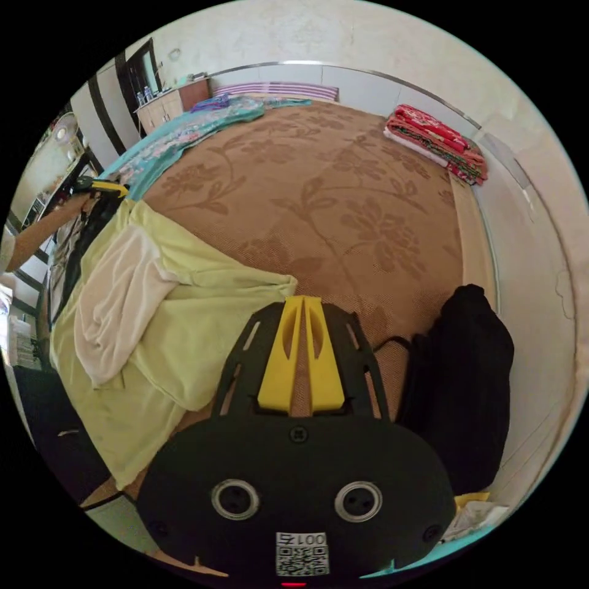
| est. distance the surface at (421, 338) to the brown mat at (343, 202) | 34.1 centimeters |
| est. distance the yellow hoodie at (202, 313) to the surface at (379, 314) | 29.8 centimeters |
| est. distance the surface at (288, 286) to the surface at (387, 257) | 22.0 centimeters |
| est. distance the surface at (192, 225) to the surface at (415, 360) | 54.2 centimeters |
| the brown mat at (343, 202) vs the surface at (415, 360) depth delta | 12.2 centimeters |
